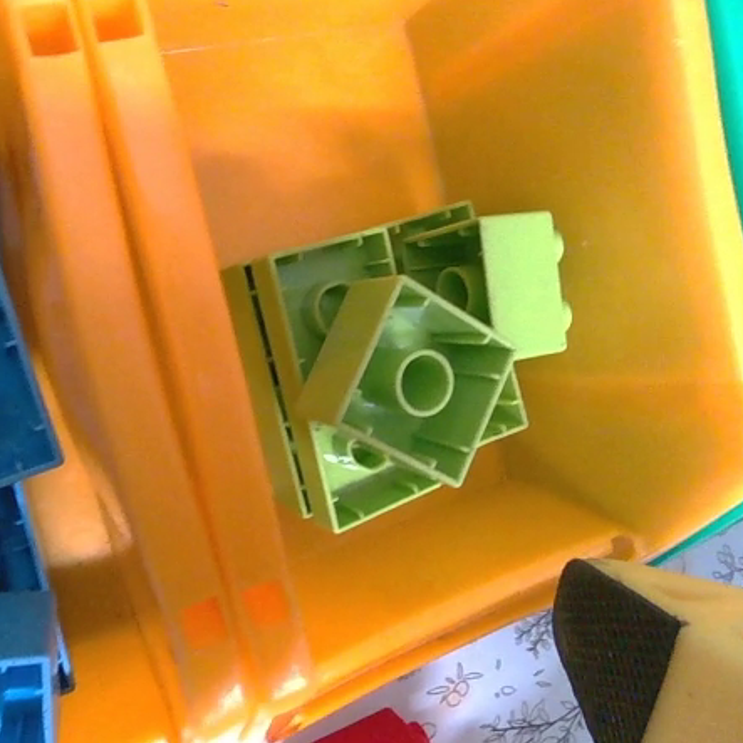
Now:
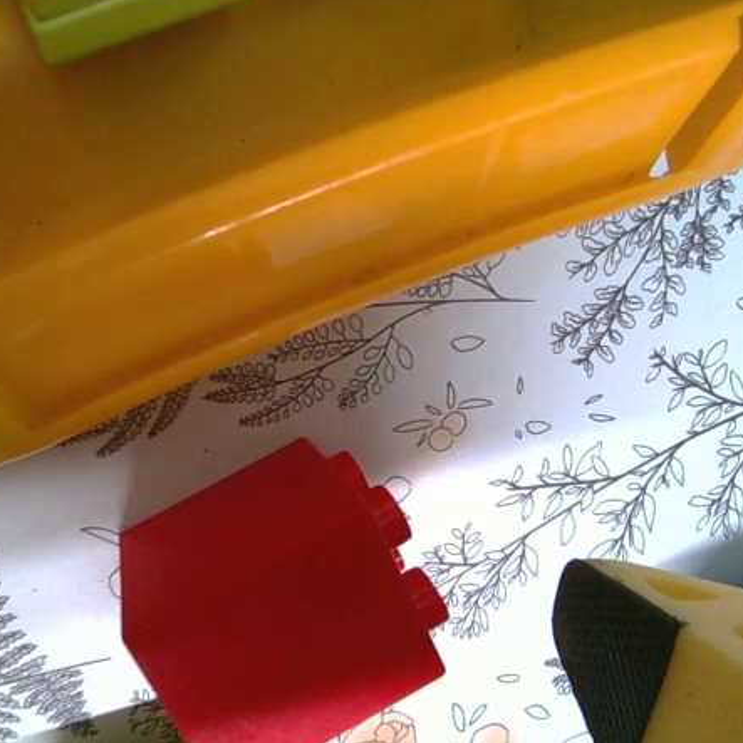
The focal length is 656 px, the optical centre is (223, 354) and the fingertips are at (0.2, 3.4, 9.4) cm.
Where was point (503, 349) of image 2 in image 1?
[489, 642]
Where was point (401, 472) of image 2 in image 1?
[431, 719]
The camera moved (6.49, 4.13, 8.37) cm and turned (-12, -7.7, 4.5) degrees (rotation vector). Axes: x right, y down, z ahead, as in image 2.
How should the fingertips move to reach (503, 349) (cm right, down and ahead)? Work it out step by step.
Match in image 1: (489, 642)
Lens distortion: small
Corrected for the turn = (489, 642) rotated by (12, 7.7, -4.5) degrees = (594, 479)
Disparity in y = 479 - 349 = 130 px
Pixels from centre = 479 - 354 = 125 px
Depth = (focal length · move down - pixels from centre · move ahead) / disparity = (656 · 4.13 - 125 · 8.37) / 130 = (2709.28 - 1046.25) / 130 = 1663.03 / 130 = 12.8 cm
Right of the camera = (x - centre x) · depth / focal length = (503 - 223) · 12.8 / 656 = 5.5 cm
Down from the camera = (y - centre y) · depth / focal length = (349 - 354) · 12.8 / 656 = -0.1 cm
From the fingertips = (right, down, depth) - fingertips = (5.5, -0.1, 12.8) - (0.2, 3.4, 9.4) = (5.3, -3.5, 3.4) cm
Between the fingers? no
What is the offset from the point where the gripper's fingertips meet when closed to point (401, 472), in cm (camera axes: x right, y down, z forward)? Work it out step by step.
Match in image 1: (431, 719)
Lens distortion: small
Corrected for the turn = (431, 719) rotated by (12, 7.7, -4.5) degrees = (532, 550)
Disparity in x = 532 - 401 = 131 px
Pixels from centre = 532 - 223 = 309 px
Depth = (focal length · move right - pixels from centre · move ahead) / disparity = (656 · 6.49 - 309 · 8.37) / 131 = (4257.44 - 2586.33) / 131 = 1671.11 / 131 = 12.8 cm
Right of the camera = (x - centre x) · depth / focal length = (401 - 223) · 12.8 / 656 = 3.5 cm
Down from the camera = (y - centre y) · depth / focal length = (472 - 354) · 12.8 / 656 = 2.3 cm
From the fingertips = (right, down, depth) - fingertips = (3.5, 2.3, 12.8) - (0.2, 3.4, 9.4) = (3.3, -1.1, 3.4) cm
Between the fingers? no
